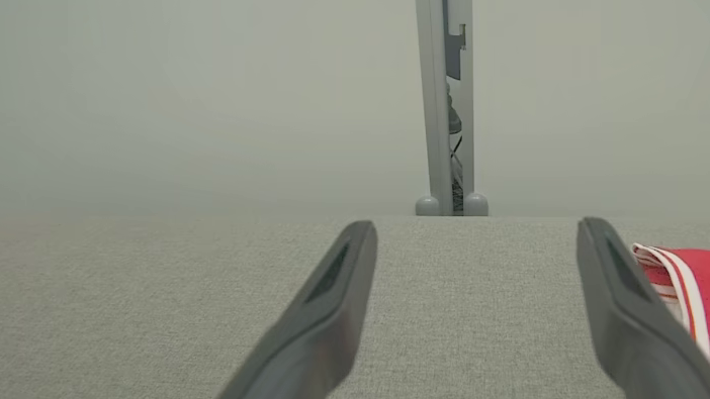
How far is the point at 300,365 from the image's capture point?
76 millimetres

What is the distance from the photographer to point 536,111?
68.3cm

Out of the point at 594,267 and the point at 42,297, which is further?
the point at 42,297

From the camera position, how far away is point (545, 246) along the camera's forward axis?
407mm

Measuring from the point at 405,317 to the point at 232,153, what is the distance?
54.5 centimetres

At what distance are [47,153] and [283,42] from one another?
433 millimetres

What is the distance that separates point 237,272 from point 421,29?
42.2cm

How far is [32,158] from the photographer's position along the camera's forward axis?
897mm

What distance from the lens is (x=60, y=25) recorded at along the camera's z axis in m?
0.786

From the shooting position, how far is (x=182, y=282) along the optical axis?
16.76 inches

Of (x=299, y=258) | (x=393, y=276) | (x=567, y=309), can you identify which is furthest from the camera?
(x=299, y=258)

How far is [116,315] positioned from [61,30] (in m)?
0.561

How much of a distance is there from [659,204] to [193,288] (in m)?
0.646

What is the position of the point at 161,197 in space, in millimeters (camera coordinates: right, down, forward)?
(-304, -4, 884)

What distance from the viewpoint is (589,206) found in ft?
2.365

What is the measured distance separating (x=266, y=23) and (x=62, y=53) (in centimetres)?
30.6

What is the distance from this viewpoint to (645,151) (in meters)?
0.665

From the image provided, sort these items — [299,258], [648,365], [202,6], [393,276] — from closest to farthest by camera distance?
[648,365], [393,276], [299,258], [202,6]

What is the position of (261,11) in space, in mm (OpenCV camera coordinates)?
(-125, -257, 713)

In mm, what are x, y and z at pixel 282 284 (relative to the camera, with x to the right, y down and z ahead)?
(-54, 65, 402)

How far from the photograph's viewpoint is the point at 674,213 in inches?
27.31

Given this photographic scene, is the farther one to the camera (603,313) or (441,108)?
(441,108)

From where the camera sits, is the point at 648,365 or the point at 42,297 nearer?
the point at 648,365
